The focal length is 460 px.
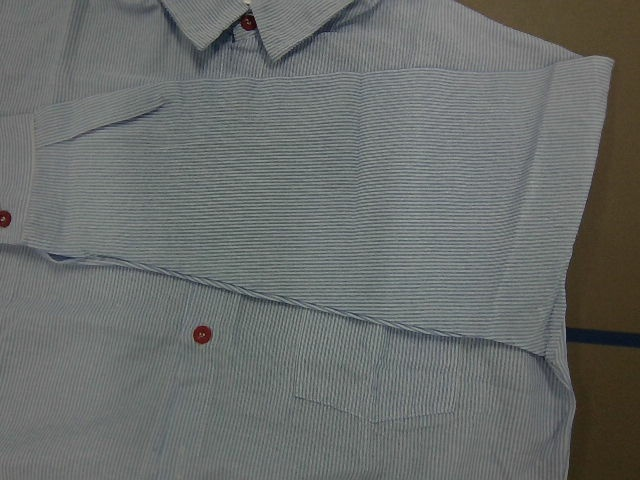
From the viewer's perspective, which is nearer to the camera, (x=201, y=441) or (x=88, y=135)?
(x=201, y=441)

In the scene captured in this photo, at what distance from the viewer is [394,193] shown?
339 mm

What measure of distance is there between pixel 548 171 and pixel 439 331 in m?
0.139

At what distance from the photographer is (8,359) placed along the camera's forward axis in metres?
0.335

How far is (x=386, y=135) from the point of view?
34.6cm

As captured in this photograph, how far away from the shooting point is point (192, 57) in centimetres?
36.1

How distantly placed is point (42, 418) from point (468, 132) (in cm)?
37.3

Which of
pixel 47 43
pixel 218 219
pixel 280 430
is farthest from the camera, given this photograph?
pixel 47 43

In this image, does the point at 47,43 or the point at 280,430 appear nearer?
the point at 280,430

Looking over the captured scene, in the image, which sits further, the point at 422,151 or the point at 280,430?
the point at 422,151

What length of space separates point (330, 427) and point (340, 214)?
149 mm

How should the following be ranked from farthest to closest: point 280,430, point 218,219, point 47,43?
point 47,43 > point 218,219 > point 280,430

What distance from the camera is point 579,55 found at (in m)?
0.353

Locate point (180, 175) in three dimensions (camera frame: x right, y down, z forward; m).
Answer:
(-0.106, -0.047, 0.348)

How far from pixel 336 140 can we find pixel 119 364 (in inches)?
8.94

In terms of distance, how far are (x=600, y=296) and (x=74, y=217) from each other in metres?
0.388

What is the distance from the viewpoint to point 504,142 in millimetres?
342

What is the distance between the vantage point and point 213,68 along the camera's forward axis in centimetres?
36.1

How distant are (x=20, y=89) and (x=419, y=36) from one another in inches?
12.39

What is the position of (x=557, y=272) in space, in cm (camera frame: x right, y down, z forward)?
(16.3, 2.3, 31.9)

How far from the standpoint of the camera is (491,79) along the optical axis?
35.1cm

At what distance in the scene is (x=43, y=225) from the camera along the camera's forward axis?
34.3 cm

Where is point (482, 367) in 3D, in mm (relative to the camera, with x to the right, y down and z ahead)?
(114, 91, 327)
